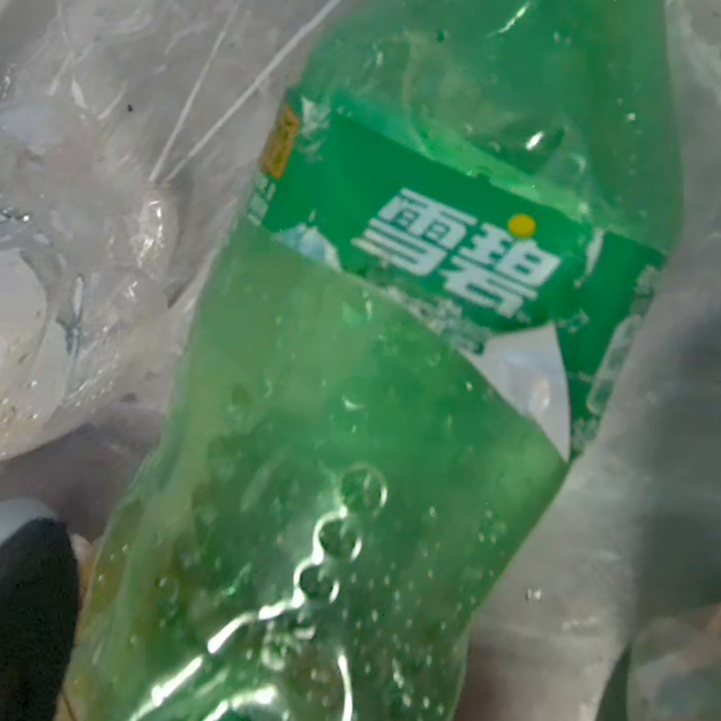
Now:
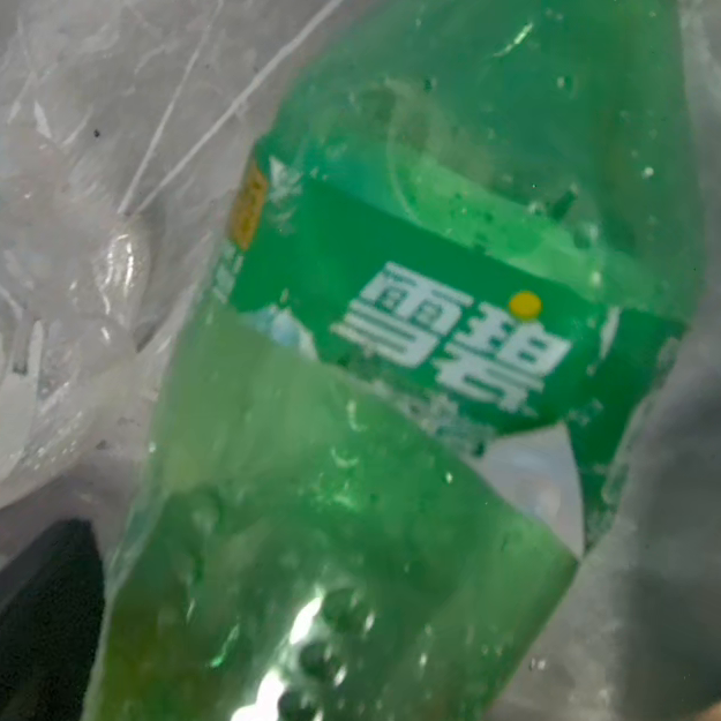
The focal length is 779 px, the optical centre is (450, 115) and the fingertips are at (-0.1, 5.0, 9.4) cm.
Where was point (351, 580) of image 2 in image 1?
[365, 464]
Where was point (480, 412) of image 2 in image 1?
[481, 316]
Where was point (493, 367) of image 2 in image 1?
[492, 277]
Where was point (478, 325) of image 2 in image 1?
[480, 242]
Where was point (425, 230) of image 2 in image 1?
[434, 162]
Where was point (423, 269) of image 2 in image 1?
[433, 194]
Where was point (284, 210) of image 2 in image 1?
[313, 142]
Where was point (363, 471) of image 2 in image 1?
[377, 368]
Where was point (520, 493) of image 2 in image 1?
[514, 389]
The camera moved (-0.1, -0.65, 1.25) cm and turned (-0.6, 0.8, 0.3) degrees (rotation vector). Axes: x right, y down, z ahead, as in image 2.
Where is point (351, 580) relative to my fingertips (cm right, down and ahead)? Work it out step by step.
In image 1: (365, 464)
Lens distortion: small
With the camera's turn undone = (365, 464) rotated by (0.6, -0.8, -0.3) degrees = (356, 455)
Parallax in y = 455 − 580 = -125 px
Pixels from centre = 455 − 115 = 340 px
Depth = (focal length × move down − pixels from centre × move ahead) / parallax = (779 × (-0.65) − 340 × 1.25) / (-125) = (-506.35 − 425) / (-125) = -931.35 / (-125) = 7.5 cm
Right of the camera ≈ -0.9 cm
Down from the camera ≈ 4.2 cm
From the fingertips = (right, down, depth) − fingertips = (-0.9, 4.2, 7.5) − (-0.1, 5.0, 9.4) = (-0.8, -0.8, -1.9) cm
Between the fingers? maybe
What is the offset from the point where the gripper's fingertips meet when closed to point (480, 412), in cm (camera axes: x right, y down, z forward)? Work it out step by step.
In image 1: (481, 316)
Lens distortion: small
With the camera's turn undone = (481, 316) rotated by (0.6, -0.8, -0.3) degrees = (471, 307)
Parallax in y = 307 − 412 = -105 px
Pixels from centre = 307 − 115 = 192 px
Depth = (focal length × move down − pixels from centre × move ahead) / parallax = (779 × (-0.65) − 192 × 1.25) / (-105) = (-506.35 − 240) / (-105) = -746.35 / (-105) = 7.1 cm
Right of the camera ≈ 0.3 cm
Down from the camera ≈ 2.5 cm
From the fingertips = (right, down, depth) − fingertips = (0.3, 2.5, 7.1) − (-0.1, 5.0, 9.4) = (0.4, -2.5, -2.3) cm
Between the fingers? no
